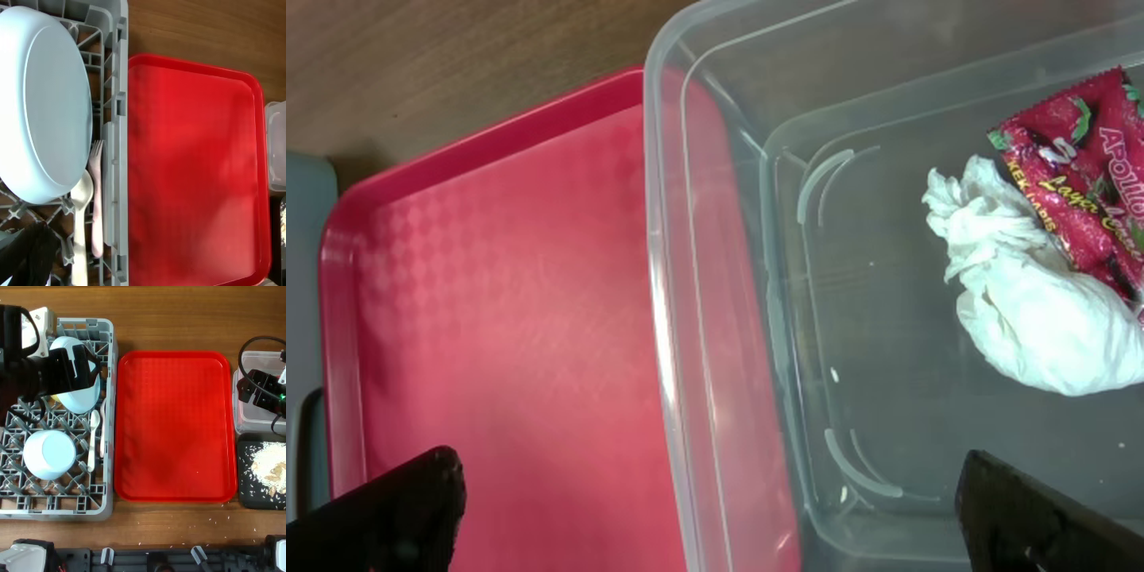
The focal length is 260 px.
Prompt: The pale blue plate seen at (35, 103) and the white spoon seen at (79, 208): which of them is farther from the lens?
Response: white spoon

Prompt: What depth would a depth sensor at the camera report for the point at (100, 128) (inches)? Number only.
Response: 14.9

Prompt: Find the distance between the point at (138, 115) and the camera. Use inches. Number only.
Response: 16.3

